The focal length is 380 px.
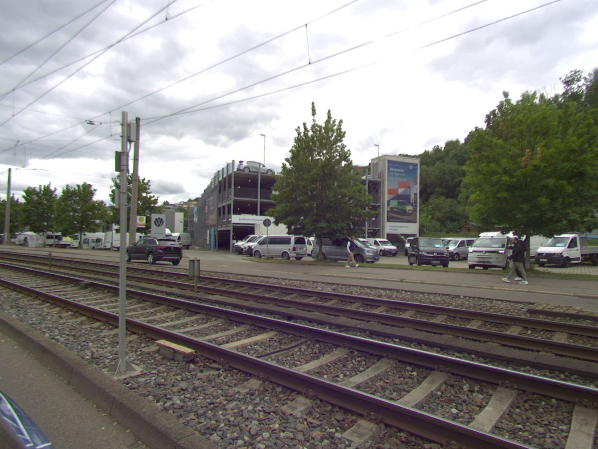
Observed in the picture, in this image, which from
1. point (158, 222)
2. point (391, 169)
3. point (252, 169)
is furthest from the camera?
point (391, 169)

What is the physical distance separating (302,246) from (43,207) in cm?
4389

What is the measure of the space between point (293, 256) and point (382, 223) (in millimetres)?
18033

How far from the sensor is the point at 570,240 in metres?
26.0

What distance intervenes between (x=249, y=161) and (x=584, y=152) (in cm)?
3188

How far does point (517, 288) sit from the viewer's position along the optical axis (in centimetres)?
1316

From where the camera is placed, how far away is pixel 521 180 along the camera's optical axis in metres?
16.7

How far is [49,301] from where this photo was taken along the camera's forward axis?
8.36m

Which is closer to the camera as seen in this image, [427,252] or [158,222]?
[427,252]

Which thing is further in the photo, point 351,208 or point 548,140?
point 351,208

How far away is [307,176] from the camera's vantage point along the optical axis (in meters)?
22.6

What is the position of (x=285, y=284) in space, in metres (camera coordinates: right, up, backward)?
(-0.39, -1.76, -11.47)

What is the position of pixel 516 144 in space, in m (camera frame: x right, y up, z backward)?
(9.67, 3.46, -16.41)

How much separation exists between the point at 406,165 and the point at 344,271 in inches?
1170

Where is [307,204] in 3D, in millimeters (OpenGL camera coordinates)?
(523, 1161, -22219)

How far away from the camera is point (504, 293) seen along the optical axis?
437 inches

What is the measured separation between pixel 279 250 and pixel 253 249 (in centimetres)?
286

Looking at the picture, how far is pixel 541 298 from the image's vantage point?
1009cm

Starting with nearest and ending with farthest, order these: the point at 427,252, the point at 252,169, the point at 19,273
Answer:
the point at 19,273 → the point at 427,252 → the point at 252,169

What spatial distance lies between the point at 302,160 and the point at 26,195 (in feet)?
161

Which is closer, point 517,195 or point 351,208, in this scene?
point 517,195

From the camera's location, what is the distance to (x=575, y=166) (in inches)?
595

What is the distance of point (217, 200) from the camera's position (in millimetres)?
46954
